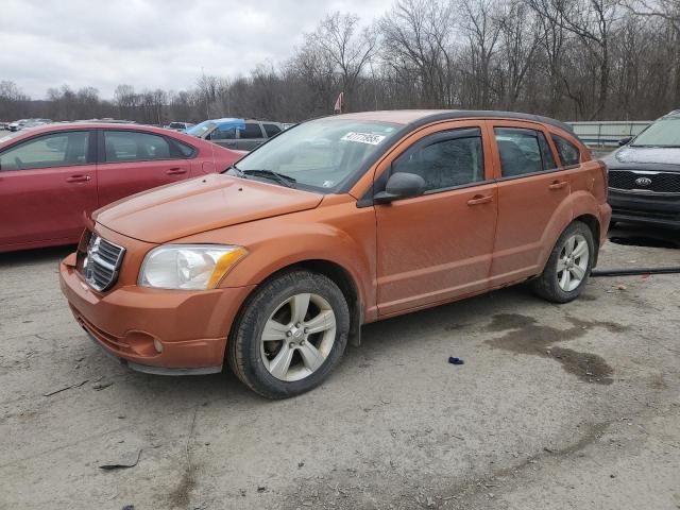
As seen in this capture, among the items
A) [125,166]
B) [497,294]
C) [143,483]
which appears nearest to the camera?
[143,483]

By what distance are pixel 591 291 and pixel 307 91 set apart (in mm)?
68649

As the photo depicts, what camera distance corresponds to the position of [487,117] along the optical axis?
174 inches

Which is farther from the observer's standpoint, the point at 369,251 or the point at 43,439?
the point at 369,251

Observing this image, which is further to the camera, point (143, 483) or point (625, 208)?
point (625, 208)

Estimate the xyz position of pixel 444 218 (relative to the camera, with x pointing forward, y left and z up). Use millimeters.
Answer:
(3986, -738, 259)

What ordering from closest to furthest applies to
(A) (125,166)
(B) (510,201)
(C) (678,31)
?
(B) (510,201)
(A) (125,166)
(C) (678,31)

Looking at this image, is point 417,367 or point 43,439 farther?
point 417,367

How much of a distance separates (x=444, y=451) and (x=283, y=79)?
255 feet

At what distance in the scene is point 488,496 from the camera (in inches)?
101

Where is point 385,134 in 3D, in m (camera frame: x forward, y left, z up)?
(3.93, -0.31, 0.84)

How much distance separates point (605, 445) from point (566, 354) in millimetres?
1145

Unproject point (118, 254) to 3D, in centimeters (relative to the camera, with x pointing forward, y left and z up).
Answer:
(316, 124, 0)

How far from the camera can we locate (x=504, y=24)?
148 feet

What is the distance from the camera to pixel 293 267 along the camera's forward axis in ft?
10.9

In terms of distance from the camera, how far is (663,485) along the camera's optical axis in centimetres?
263

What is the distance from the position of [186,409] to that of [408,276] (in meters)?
1.66

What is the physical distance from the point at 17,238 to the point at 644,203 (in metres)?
7.55

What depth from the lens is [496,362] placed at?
3.87 metres

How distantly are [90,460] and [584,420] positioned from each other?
2.63 m

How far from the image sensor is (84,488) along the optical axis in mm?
2596

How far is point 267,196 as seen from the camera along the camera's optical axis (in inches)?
141

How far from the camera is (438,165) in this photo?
407 cm
